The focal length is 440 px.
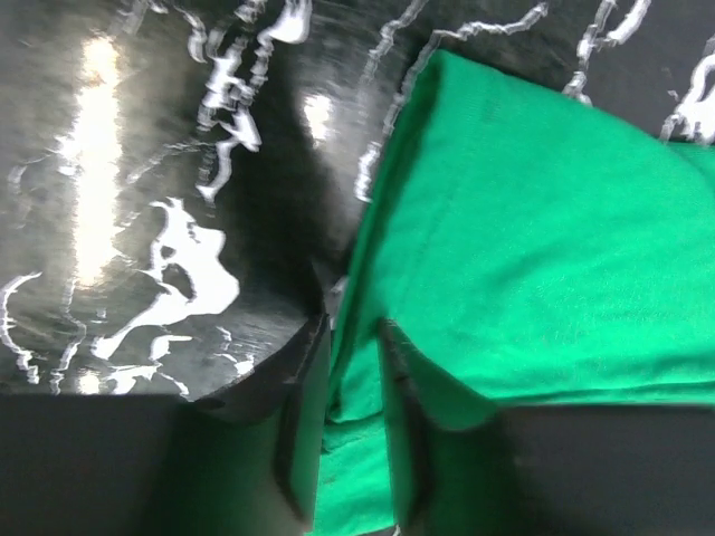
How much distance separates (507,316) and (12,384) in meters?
0.17

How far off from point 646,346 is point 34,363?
0.24 meters

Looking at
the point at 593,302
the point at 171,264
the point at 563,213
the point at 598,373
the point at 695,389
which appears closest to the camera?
the point at 171,264

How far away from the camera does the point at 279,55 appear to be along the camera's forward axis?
0.11 m

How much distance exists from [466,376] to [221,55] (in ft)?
0.47

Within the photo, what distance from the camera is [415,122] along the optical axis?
124 millimetres

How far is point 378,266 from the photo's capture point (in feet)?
0.47

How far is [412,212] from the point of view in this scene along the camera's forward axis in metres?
0.14

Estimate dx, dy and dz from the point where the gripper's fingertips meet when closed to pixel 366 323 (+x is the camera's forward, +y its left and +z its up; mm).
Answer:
(4, -5, 1)

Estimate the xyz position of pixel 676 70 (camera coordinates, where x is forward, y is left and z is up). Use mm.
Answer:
(143, -105, 67)

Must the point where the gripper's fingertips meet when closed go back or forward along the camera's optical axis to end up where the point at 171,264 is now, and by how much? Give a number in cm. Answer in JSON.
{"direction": "back", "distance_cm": 2.2}

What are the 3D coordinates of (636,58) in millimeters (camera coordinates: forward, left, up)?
(137, -88, 68)

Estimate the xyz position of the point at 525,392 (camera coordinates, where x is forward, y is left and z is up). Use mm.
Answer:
(191, -73, -53)

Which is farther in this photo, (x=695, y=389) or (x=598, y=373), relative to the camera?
(x=695, y=389)

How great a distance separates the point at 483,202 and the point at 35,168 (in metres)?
0.12

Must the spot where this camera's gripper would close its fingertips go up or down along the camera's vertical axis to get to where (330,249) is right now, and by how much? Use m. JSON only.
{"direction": "up", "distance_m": 0.026}

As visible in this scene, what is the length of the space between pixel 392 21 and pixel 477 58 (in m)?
0.03

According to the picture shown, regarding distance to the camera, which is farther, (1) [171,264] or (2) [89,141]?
(1) [171,264]

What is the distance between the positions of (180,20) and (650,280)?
190 mm

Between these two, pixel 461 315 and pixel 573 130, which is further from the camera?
pixel 461 315

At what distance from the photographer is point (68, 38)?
0.309 feet

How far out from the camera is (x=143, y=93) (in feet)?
0.34

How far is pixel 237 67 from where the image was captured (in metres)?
0.11

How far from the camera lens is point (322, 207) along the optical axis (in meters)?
0.13

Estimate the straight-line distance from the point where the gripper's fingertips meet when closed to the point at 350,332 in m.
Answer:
0.004

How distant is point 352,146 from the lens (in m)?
0.12

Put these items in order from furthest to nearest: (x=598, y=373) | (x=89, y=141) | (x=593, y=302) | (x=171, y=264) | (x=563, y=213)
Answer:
(x=598, y=373), (x=593, y=302), (x=563, y=213), (x=171, y=264), (x=89, y=141)
